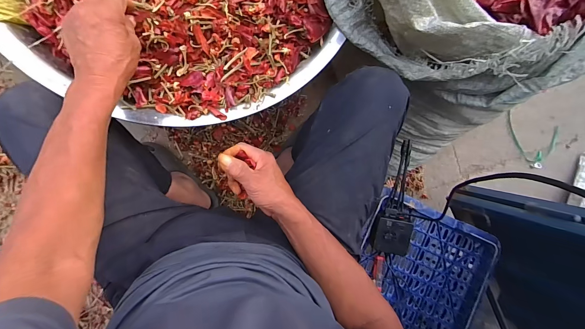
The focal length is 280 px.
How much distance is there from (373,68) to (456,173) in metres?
0.746

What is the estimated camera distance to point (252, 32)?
0.435 metres

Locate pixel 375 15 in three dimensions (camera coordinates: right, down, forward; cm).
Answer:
(14.1, -25.4, 47.4)

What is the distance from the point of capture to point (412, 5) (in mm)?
359

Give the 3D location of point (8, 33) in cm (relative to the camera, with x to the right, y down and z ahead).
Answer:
(-42.5, -19.5, 41.6)

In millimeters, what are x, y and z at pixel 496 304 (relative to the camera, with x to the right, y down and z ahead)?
(640, 440, 875)

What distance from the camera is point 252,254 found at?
377 mm

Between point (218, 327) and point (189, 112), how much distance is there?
31.2 centimetres

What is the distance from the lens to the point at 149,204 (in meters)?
0.458

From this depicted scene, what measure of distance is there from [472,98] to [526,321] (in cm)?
76.8

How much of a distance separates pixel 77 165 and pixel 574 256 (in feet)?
3.017

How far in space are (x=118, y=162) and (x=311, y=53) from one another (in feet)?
1.223

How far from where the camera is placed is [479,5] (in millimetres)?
393

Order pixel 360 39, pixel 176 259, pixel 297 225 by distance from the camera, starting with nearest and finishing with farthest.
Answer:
1. pixel 176 259
2. pixel 297 225
3. pixel 360 39

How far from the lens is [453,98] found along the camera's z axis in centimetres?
56.6

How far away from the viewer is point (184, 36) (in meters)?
0.412

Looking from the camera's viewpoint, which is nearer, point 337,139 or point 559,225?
point 337,139

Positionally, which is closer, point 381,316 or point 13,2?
point 381,316

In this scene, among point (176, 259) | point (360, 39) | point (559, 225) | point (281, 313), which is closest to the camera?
point (281, 313)

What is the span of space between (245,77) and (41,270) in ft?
1.118

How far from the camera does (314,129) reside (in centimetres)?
47.3

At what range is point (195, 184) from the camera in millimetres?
743

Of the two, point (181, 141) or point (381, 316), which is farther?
point (181, 141)
